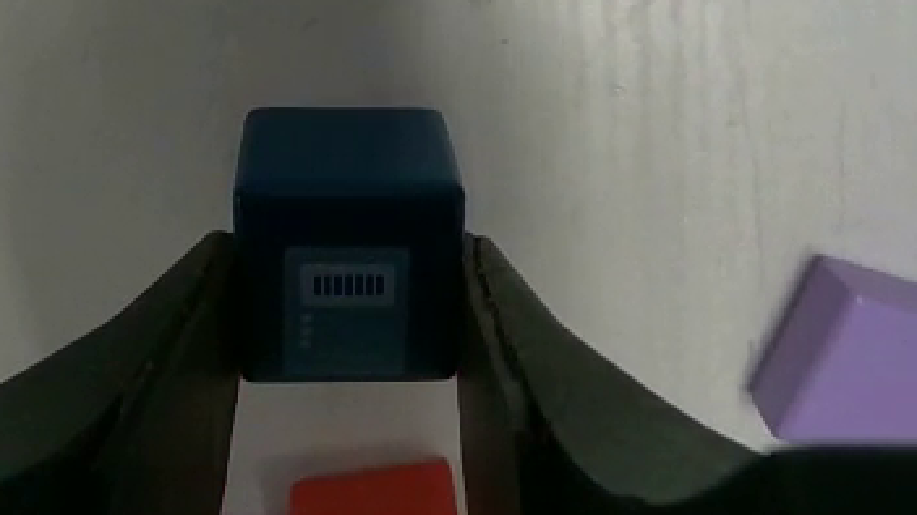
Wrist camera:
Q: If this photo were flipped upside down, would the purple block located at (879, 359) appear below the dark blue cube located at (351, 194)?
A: no
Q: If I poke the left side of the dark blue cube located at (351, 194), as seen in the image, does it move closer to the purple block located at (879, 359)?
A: yes
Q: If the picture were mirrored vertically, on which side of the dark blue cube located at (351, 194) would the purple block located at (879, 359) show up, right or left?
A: right
